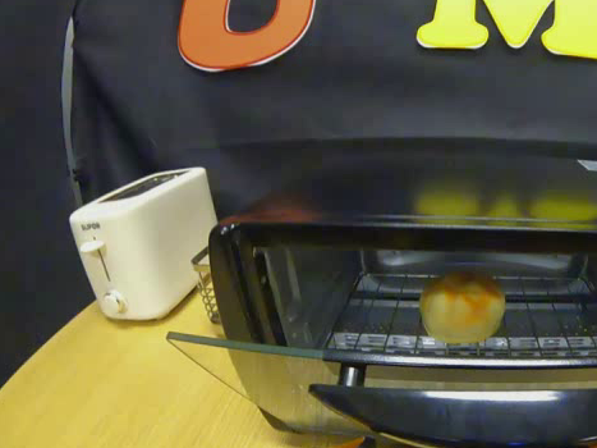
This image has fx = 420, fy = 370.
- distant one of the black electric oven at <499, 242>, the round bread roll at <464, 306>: the round bread roll
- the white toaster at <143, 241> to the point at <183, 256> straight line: 0.079m
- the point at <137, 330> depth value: 0.453m
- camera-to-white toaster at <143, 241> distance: 0.442m
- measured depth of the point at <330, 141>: 0.610m
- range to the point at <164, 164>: 0.713m
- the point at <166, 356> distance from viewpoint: 0.394m
